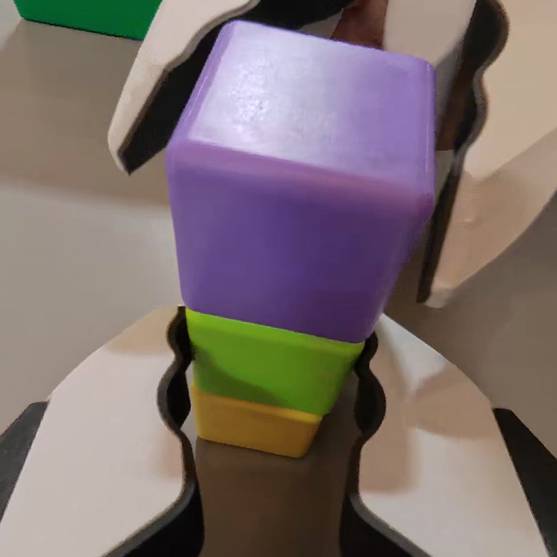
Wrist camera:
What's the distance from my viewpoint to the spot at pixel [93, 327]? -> 197 mm
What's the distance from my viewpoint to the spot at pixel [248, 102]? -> 81 mm
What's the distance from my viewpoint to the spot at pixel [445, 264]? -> 86 mm
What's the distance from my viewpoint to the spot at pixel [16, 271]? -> 211 mm
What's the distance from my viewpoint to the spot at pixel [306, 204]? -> 76 mm
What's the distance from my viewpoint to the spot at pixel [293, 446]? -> 156 mm
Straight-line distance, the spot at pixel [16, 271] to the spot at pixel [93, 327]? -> 46 mm
